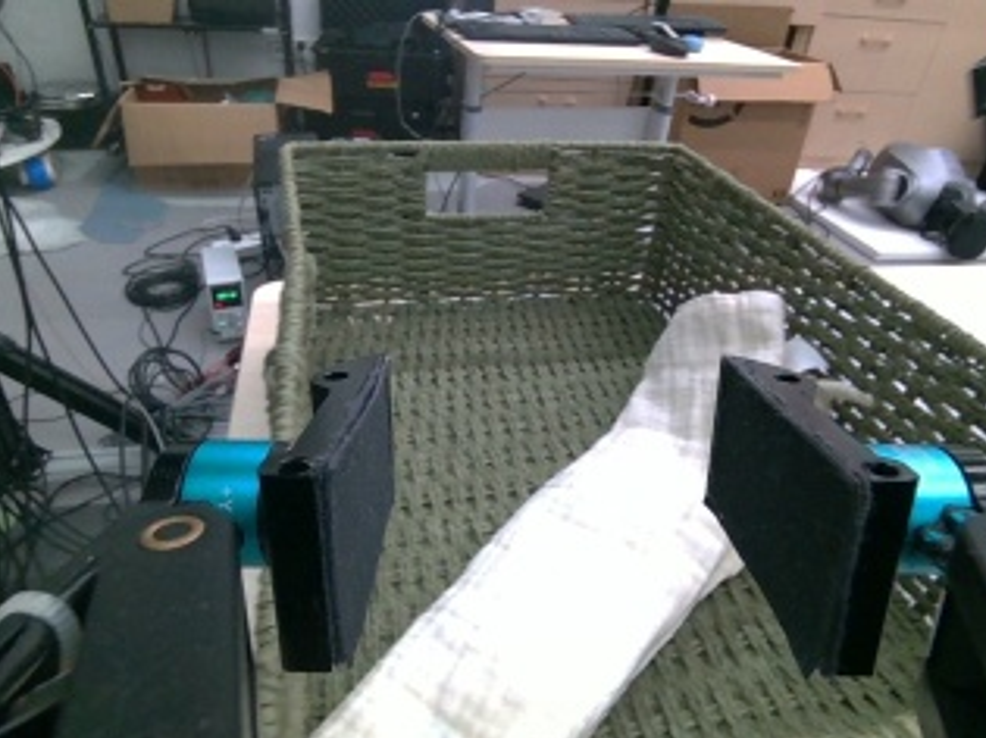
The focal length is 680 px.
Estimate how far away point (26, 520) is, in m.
1.059
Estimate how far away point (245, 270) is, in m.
1.633
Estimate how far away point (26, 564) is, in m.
0.998
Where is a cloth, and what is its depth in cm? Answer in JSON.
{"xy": [514, 664], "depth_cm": 23.2}
